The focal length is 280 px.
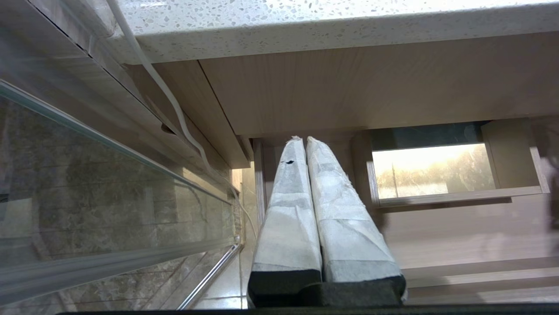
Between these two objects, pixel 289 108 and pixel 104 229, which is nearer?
pixel 104 229

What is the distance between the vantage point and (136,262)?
327 millimetres

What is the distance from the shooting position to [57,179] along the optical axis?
237 millimetres

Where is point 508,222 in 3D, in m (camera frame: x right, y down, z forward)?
(0.630, 0.156, 0.772)

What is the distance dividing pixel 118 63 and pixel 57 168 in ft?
0.342

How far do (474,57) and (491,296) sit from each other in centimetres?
50.2

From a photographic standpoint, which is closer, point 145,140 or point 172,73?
point 172,73

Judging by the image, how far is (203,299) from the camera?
962 millimetres

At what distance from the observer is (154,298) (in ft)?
3.104

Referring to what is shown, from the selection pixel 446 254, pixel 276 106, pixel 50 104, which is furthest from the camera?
pixel 446 254

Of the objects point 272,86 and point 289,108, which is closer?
point 272,86

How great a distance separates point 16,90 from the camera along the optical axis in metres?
0.199

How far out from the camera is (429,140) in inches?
33.63

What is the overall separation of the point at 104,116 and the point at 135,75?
0.055 metres

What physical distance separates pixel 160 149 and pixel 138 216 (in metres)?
0.111

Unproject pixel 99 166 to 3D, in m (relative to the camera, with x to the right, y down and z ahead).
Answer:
(-0.182, 0.002, 0.290)

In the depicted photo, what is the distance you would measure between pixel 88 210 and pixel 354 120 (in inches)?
17.36

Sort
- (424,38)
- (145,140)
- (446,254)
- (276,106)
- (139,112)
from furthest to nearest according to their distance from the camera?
1. (446,254)
2. (276,106)
3. (145,140)
4. (139,112)
5. (424,38)

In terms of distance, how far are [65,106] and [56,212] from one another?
89mm

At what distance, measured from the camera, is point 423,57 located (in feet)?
1.121

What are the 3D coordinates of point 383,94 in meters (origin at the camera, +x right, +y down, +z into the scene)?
(0.163, -0.107, 0.436)

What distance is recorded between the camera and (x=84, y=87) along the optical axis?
255 millimetres

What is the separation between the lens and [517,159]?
727 millimetres
